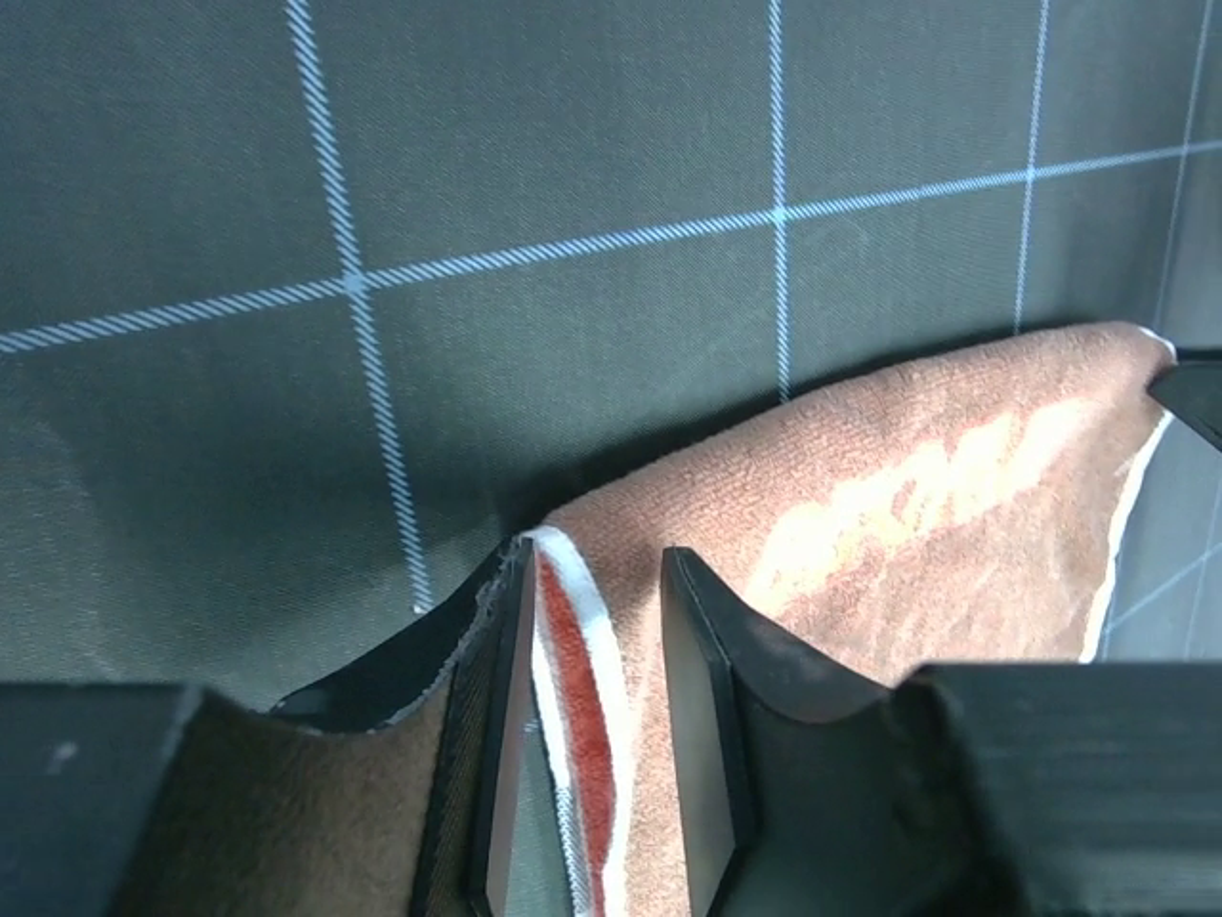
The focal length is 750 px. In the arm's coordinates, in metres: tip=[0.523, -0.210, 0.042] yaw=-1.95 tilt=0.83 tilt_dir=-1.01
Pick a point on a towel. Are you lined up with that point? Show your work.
Towel: pixel (923, 511)
Going straight down, the gripper lands at: (585, 548)
Offset right in the image ≈ 0.123 m
Offset up in the image ≈ -0.014 m (as if seen from straight overhead; perspective puts the point's pixel above the landing spot)
Image right, in the arm's axes = (cos(yaw), sin(yaw)) = (cos(-1.95), sin(-1.95)) = (-0.370, -0.929)
Image up, in the arm's axes = (-sin(yaw), cos(yaw)) = (0.929, -0.370)
Move = offset right × image right + offset up × image up = 0.123 × (-0.370, -0.929) + (-0.014) × (0.929, -0.370) = (-0.059, -0.109) m
Goal = tip + move = (0.523, -0.210) + (-0.059, -0.109) = (0.464, -0.319) m
Distance to move = √((-0.059)² + (-0.109)²) = 0.124 m
Lined up (within 0.02 m)? 0.124 ≥ 0.02, so no
